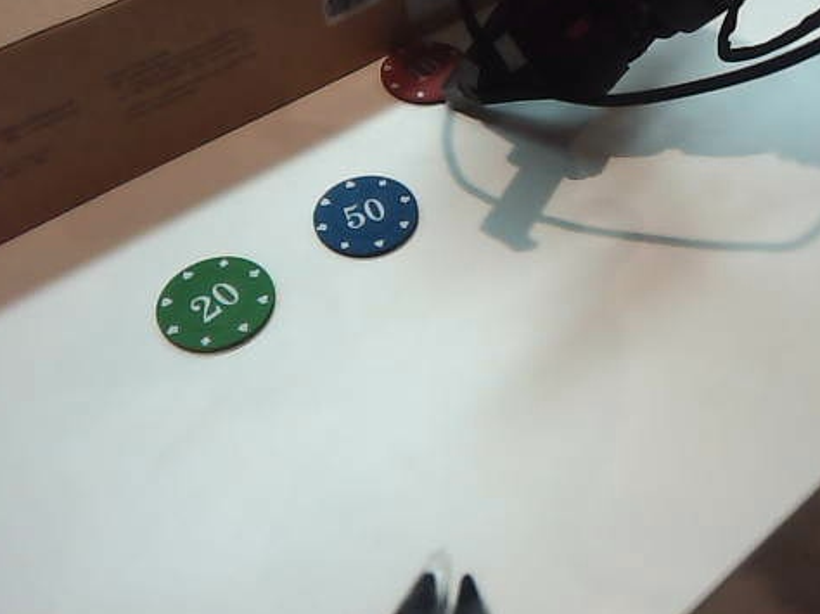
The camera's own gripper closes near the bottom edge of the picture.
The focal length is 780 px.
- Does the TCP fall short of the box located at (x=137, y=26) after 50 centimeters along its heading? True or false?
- false
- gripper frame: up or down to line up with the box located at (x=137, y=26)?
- up
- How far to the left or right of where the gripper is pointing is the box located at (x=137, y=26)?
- 4.8 inches left
